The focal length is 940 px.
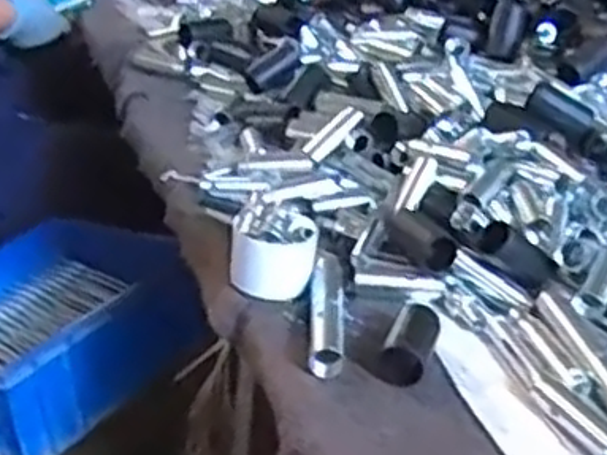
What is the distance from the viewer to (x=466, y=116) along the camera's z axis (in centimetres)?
92.0

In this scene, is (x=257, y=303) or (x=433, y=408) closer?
(x=433, y=408)

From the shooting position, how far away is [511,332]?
2.304 feet

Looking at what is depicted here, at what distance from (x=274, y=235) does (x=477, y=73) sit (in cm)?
42.3

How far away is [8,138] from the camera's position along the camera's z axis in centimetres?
135.5

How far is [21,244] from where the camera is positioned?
125.4cm

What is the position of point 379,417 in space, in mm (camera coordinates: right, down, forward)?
(50, 125, 617)

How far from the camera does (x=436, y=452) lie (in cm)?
59.4

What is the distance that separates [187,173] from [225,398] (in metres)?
0.224

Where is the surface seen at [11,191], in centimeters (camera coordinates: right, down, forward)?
(-43.6, -5.5, 140.6)

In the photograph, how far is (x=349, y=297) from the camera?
73.5 centimetres

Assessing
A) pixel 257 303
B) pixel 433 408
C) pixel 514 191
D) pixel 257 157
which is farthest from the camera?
pixel 257 157

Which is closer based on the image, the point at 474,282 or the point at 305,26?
the point at 474,282

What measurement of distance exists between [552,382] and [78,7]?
3.144 ft

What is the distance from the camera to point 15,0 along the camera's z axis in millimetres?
1279

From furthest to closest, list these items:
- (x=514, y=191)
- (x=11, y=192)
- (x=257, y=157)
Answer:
(x=11, y=192)
(x=257, y=157)
(x=514, y=191)

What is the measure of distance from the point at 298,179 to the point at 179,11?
1.772ft

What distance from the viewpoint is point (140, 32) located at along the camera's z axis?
125.0cm

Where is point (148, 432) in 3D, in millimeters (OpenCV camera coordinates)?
(-208, 273, 1263)

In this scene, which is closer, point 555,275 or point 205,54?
point 555,275

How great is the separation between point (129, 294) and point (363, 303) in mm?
400

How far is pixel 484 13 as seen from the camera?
105.9 centimetres

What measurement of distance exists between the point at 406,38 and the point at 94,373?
521 millimetres
